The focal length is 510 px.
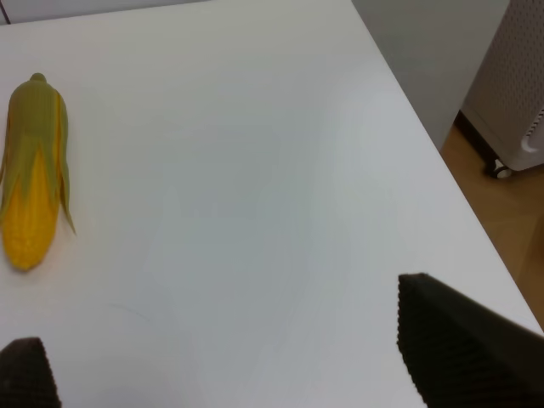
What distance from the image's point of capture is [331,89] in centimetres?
52.3

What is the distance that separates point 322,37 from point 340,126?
0.147m

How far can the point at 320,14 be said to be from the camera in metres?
0.610

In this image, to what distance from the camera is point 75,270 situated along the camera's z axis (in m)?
0.389

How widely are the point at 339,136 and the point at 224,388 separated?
9.96 inches

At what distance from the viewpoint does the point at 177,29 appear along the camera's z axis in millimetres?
593

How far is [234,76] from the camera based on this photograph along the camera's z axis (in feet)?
1.764

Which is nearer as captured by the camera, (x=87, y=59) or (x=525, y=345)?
(x=525, y=345)

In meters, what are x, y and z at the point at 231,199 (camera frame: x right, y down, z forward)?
(-0.033, -0.007, 0.431)

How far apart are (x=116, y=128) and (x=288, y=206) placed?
188 mm

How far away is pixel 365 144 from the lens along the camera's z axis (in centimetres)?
47.2

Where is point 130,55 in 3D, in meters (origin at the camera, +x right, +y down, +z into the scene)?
(-0.152, -0.165, 0.562)

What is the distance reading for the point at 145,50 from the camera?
56.8 centimetres

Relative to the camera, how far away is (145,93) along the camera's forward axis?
0.522 m

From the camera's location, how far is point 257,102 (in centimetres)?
51.1

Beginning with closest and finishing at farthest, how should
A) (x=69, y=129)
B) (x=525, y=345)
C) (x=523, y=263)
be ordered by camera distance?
(x=525, y=345)
(x=69, y=129)
(x=523, y=263)

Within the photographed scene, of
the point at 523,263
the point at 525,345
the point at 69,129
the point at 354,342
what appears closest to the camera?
the point at 525,345

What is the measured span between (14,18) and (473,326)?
0.653m

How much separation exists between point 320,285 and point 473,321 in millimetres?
285

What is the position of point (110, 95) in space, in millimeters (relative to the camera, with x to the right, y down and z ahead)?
(-160, -113, 520)

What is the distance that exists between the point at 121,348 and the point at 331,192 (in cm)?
20.5

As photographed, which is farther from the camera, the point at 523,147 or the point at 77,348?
the point at 523,147
